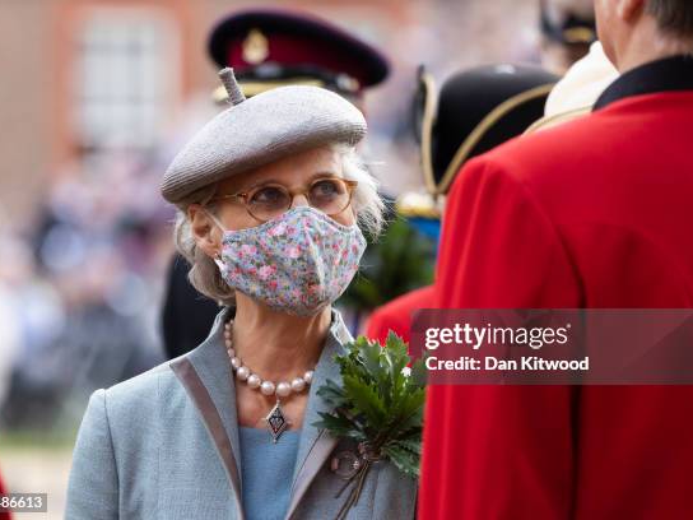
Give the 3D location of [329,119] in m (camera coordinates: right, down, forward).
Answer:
(-0.03, -0.26, 6.16)

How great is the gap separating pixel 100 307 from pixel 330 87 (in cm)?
2008

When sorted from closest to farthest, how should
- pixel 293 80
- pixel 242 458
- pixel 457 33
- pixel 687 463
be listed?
pixel 687 463 < pixel 242 458 < pixel 293 80 < pixel 457 33

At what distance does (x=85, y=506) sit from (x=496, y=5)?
37.3 meters

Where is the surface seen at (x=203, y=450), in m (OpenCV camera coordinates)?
(-0.26, 0.34, 6.07)

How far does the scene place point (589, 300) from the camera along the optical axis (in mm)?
4497

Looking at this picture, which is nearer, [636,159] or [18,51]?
[636,159]

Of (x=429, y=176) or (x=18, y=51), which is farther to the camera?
(x=18, y=51)

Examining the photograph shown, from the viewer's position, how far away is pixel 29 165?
157 feet

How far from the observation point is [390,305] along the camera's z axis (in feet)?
30.0

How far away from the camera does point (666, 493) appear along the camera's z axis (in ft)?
14.7

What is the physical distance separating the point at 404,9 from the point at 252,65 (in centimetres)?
3411

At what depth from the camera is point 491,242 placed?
14.7 feet

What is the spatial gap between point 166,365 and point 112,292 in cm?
2557

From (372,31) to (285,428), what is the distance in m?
39.6

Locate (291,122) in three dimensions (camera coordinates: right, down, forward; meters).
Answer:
(-0.10, -0.25, 6.09)

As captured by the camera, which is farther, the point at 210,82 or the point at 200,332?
the point at 210,82

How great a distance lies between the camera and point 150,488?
6.03 metres

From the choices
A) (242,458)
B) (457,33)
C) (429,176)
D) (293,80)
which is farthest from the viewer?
(457,33)

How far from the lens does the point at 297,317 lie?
20.8 feet

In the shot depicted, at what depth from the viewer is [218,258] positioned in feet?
21.3

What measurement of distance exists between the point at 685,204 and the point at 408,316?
424cm

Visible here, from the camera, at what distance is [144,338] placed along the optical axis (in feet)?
99.1
